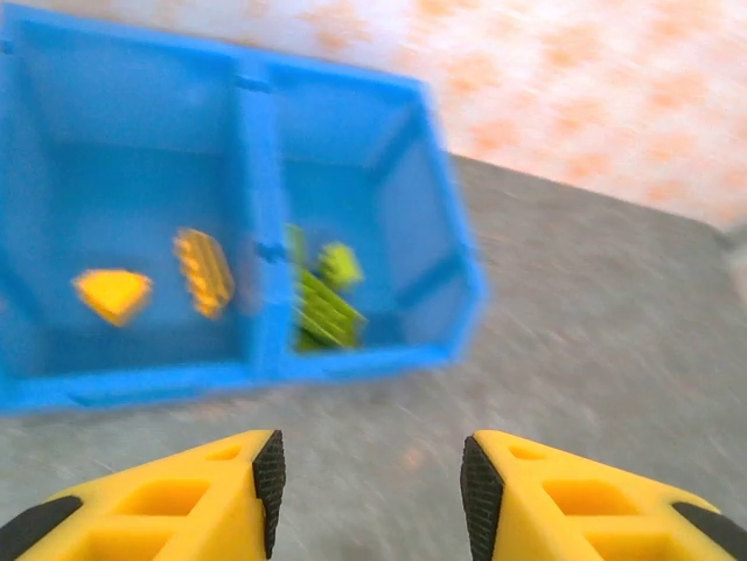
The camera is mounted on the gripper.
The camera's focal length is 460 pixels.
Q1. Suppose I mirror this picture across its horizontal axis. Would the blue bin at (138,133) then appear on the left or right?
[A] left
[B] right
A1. A

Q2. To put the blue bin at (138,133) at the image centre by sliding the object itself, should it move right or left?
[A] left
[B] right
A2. B

